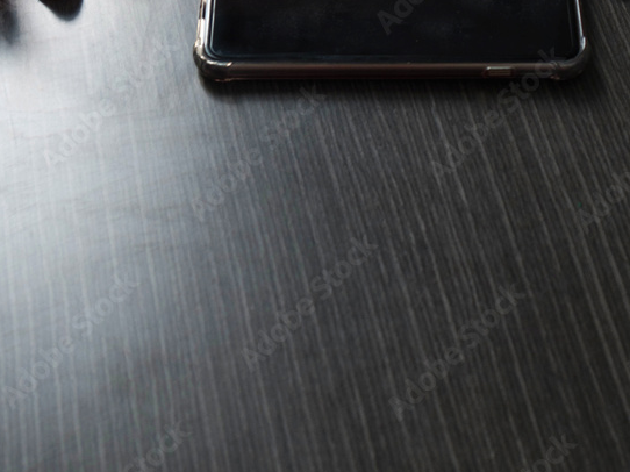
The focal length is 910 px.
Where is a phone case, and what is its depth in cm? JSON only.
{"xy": [379, 70], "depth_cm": 34.8}
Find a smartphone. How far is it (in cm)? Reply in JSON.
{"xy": [389, 5], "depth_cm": 35.6}
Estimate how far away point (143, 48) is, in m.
0.36
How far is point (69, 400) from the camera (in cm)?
30.7
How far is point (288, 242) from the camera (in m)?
0.33
